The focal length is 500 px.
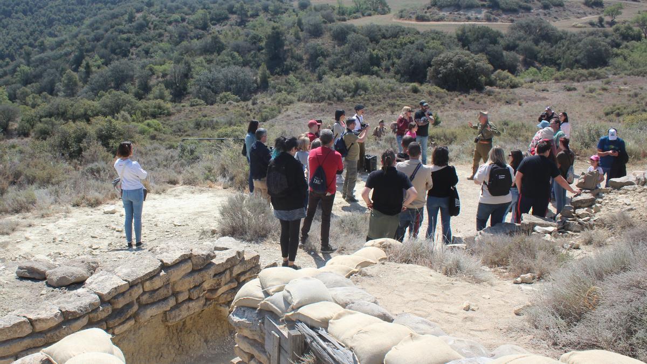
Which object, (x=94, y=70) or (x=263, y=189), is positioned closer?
(x=263, y=189)

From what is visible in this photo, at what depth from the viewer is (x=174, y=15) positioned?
7106cm

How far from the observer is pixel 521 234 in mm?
6602

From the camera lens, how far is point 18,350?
4234 mm

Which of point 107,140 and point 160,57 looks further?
point 160,57

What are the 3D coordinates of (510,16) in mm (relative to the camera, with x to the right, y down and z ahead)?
(24236, -21403, 64688)

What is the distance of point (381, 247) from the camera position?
5988mm

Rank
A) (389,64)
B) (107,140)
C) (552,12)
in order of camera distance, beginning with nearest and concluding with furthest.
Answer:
(107,140), (389,64), (552,12)

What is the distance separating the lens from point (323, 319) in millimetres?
3590

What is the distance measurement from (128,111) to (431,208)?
3581 cm

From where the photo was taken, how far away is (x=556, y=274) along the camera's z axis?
15.0 ft

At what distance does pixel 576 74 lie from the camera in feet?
130

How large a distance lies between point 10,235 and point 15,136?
2905cm

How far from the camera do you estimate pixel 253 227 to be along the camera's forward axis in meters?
7.67

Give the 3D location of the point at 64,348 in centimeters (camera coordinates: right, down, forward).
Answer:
(-176, 113, 338)

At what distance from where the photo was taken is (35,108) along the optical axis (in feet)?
124

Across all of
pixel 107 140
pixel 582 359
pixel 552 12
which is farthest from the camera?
pixel 552 12

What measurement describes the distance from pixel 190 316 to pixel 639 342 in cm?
454

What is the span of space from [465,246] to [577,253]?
141cm

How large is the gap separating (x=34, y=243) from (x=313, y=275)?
4770mm

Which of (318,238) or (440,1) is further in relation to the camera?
(440,1)

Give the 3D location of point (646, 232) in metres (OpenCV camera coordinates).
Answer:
(3.88, 0.60, 5.99)

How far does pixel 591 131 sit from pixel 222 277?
12.6 meters
